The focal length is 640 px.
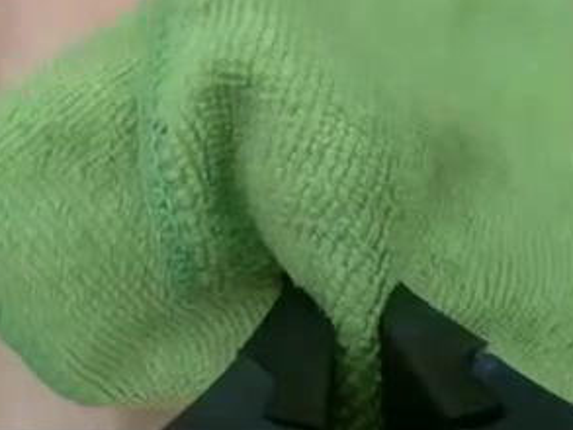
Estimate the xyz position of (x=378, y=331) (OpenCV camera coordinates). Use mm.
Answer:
(12, 15, 82)

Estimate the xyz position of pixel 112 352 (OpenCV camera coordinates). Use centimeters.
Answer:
(-3.1, 2.4, 11.3)

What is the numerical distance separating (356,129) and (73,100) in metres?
0.050

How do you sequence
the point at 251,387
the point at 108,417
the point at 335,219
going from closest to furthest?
the point at 251,387 → the point at 335,219 → the point at 108,417

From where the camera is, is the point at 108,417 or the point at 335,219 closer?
the point at 335,219

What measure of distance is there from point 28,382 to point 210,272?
0.086 metres

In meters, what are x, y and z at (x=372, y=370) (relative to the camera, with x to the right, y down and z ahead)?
(0.011, 0.020, 0.082)

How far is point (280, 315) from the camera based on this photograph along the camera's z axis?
0.279 feet

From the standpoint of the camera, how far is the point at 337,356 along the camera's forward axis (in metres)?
0.087

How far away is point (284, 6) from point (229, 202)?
35 millimetres

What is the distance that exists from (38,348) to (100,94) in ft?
0.151

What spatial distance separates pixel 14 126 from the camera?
0.354 ft

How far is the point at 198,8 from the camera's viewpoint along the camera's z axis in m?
0.108

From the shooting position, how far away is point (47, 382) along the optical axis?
4.48 inches

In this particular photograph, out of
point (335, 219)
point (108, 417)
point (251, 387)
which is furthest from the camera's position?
point (108, 417)

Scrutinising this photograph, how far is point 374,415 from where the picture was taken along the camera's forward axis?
0.082 metres

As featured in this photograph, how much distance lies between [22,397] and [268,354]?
0.373 ft

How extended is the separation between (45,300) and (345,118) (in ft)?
0.196

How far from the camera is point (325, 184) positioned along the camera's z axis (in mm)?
95

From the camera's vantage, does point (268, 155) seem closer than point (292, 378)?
No

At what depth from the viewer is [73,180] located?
0.357ft

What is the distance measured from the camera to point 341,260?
0.092 metres

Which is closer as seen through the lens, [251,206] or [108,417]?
[251,206]
